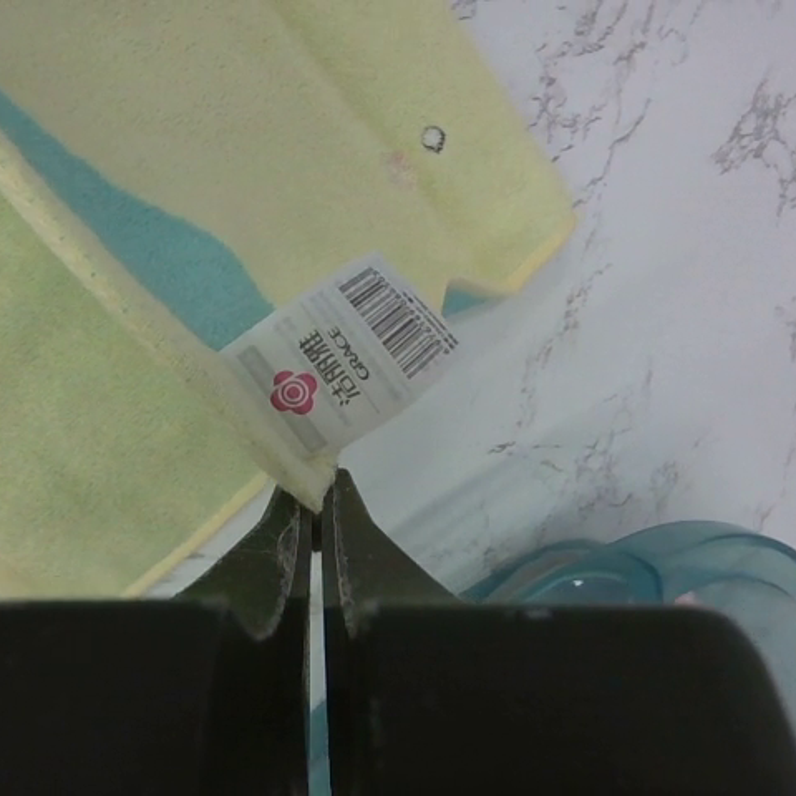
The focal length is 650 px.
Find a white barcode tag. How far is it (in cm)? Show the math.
Pixel: (342, 357)
Endpoints: (304, 296), (389, 419)
Size in pixels = sqrt((389 - 304)^2 + (419 - 296)^2) = 150 px
True size: about 3.0 cm
Depth = focal length * true size / size in pixels = 650 * 3.0 / 150 = 13.0 cm
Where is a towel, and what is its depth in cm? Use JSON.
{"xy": [15, 377], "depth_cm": 20.9}
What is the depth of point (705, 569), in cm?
21.5
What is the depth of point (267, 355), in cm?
12.7
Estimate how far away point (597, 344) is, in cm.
29.1
